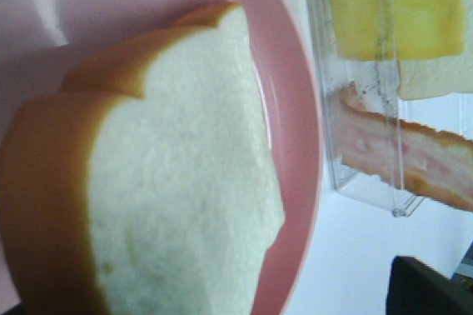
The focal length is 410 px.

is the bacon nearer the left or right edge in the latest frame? right
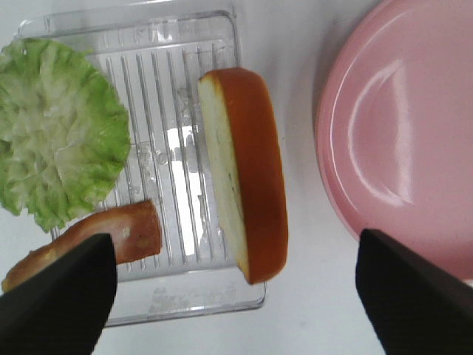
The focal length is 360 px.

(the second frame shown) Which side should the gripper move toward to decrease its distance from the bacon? left
